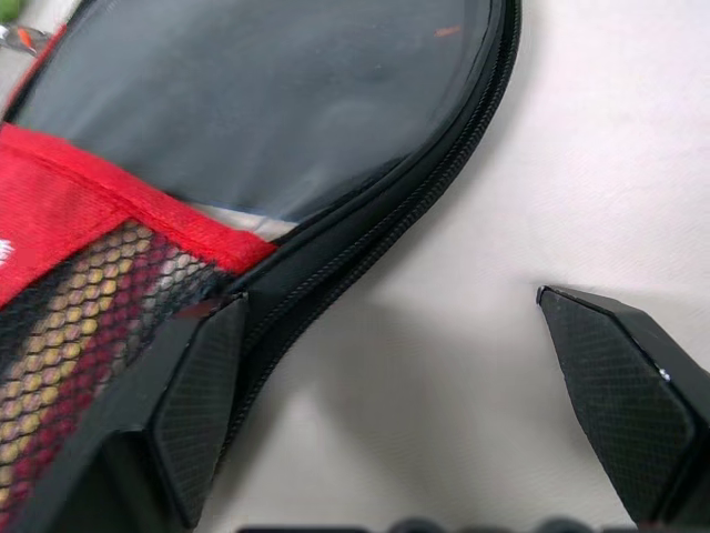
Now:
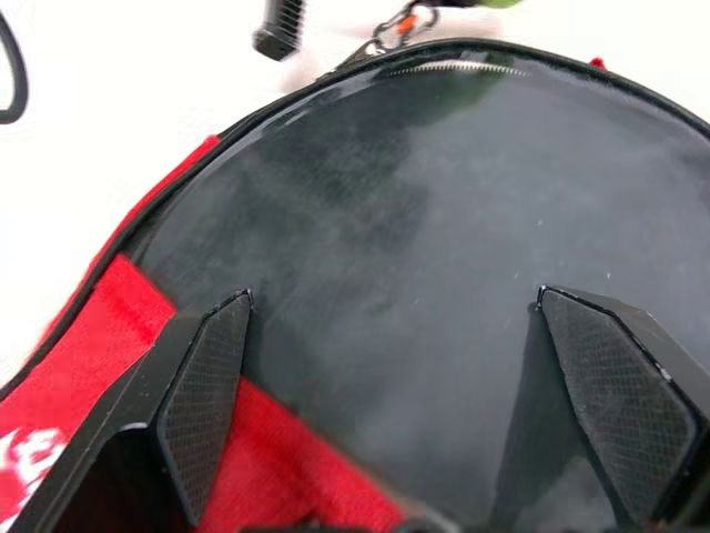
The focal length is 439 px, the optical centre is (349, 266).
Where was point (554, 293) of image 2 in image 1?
on the gripper
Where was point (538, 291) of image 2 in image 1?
moved
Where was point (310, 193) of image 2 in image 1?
out of view
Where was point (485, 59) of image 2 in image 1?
out of view
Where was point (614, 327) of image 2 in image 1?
on the gripper
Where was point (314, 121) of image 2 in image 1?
out of view
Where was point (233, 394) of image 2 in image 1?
on the gripper
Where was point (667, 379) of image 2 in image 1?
on the gripper
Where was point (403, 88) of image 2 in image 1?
out of view
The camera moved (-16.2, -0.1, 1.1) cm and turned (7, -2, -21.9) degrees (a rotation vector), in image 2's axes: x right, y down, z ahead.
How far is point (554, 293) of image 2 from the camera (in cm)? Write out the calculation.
Same point in image 1: it moves with the camera, so can't triangulate
Estimated depth ≈ 9.8 cm
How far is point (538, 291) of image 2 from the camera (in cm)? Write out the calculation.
Same point in image 1: it moved, so can't triangulate
Estimated depth ≈ 10.8 cm
